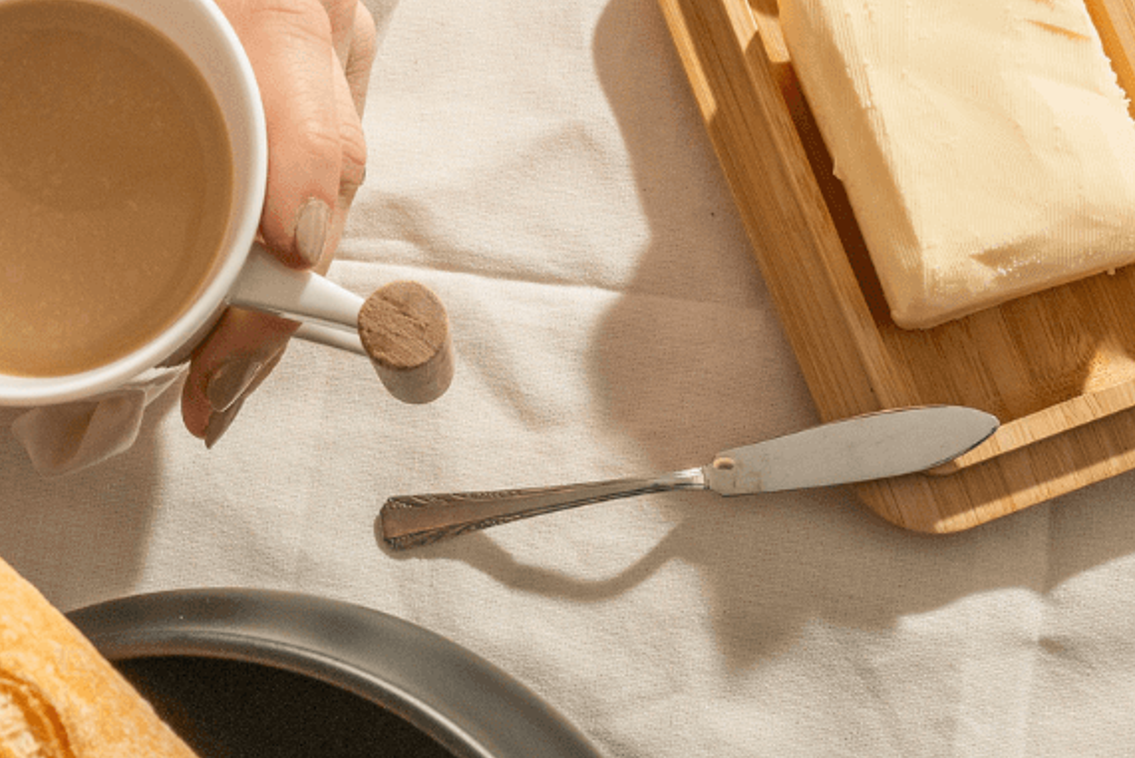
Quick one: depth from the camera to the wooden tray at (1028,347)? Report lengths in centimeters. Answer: Approx. 47.1 centimeters.
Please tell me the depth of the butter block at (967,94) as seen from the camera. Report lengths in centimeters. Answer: Approx. 45.1 centimeters.
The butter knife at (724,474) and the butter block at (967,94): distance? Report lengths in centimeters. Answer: Approx. 10.1 centimeters.
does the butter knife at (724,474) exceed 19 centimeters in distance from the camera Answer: Yep.
